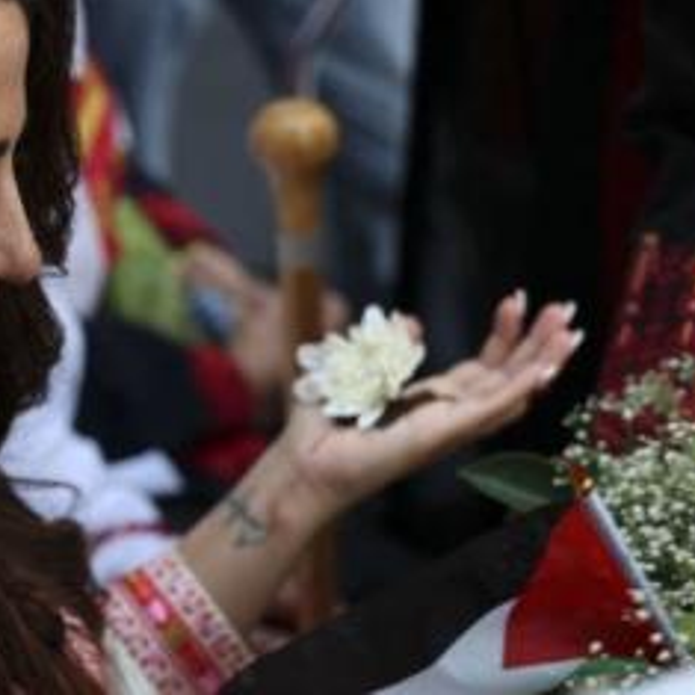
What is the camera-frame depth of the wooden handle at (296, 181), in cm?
391.6
